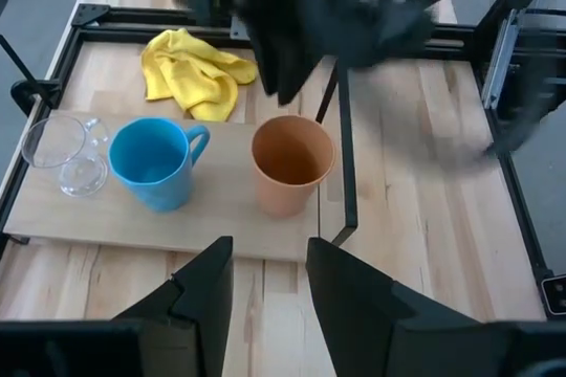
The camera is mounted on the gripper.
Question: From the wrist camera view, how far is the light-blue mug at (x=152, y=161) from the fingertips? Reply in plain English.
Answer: Measured from the fingertips, the light-blue mug at (x=152, y=161) is 368 mm away.

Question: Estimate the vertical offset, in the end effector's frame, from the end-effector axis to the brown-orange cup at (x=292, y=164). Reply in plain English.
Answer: The up/down offset of the brown-orange cup at (x=292, y=164) from the tool axis, in gripper coordinates, is 56 mm down.

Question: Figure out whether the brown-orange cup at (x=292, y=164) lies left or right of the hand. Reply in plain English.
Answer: In this image, the brown-orange cup at (x=292, y=164) sits on the gripper's right.

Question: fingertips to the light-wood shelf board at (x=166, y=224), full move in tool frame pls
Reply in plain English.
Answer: In gripper coordinates, the offset from the fingertips to the light-wood shelf board at (x=166, y=224) is 108 mm to the left, 134 mm down and 302 mm forward.

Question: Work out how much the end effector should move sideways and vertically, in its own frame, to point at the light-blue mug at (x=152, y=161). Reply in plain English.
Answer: Aligning the claw with the light-blue mug at (x=152, y=161) in the gripper's own frame takes 129 mm to the left and 60 mm down.

